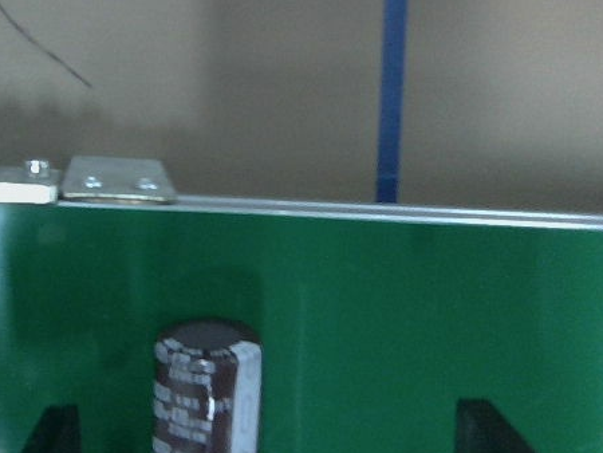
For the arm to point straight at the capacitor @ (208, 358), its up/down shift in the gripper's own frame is 1 centimeter up.
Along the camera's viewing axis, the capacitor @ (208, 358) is 18 centimeters out.
